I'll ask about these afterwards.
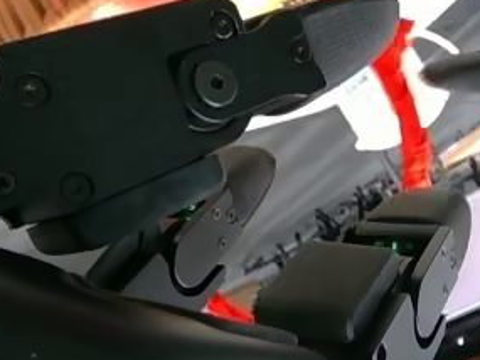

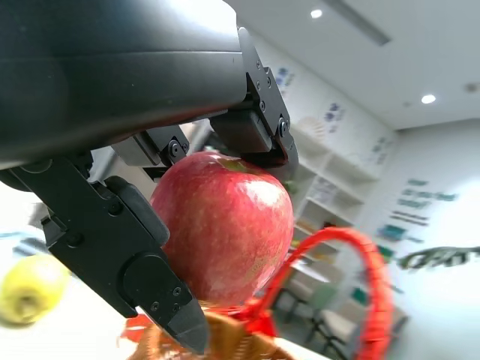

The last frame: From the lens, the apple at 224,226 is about 11.4 centimetres away.
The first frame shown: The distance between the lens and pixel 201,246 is 13.6 centimetres.
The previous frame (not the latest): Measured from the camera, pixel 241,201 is 14.9 centimetres away.
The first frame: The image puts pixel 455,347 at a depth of 536.4 centimetres.
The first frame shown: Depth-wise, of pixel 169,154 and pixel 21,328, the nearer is pixel 21,328.
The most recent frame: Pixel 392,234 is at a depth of 345.8 centimetres.
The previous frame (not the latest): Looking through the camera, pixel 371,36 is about 11.1 centimetres away.
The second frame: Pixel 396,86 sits 343.5 centimetres from the camera.
